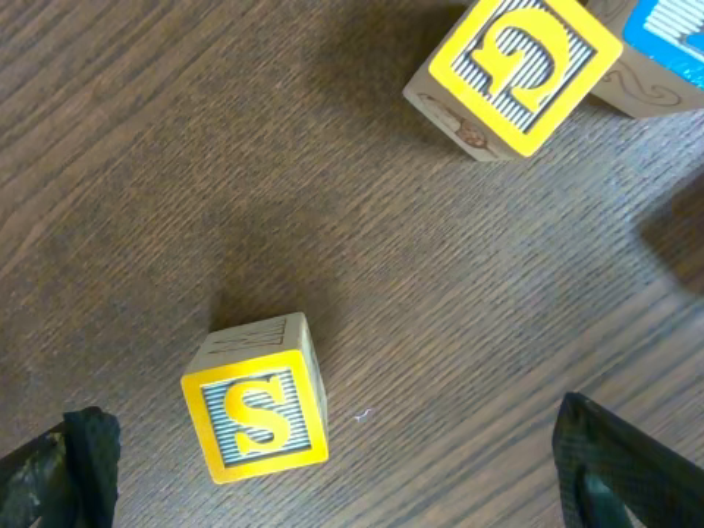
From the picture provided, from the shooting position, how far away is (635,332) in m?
0.149

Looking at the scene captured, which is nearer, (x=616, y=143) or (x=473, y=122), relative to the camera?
(x=473, y=122)

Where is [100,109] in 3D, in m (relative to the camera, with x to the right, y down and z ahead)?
(-0.070, -0.043, 0.127)

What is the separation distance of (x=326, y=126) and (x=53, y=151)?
77 mm

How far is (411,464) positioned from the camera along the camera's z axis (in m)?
0.152

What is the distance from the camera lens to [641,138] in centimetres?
13.8

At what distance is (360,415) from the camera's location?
0.486 feet

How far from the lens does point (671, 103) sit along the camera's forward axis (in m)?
0.117

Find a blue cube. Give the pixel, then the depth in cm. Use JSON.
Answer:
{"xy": [700, 35], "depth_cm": 10.3}

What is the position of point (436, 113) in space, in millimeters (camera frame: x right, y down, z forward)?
(21, -38, 123)

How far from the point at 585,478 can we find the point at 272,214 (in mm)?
96

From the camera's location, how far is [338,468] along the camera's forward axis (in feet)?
0.496

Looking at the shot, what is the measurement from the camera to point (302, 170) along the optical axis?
13.4 centimetres

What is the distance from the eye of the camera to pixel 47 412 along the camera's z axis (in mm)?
142

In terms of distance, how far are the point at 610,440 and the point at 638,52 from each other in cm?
7.9

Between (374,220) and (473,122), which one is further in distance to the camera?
(374,220)

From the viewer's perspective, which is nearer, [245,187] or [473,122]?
[473,122]

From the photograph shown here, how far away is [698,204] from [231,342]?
0.138 m
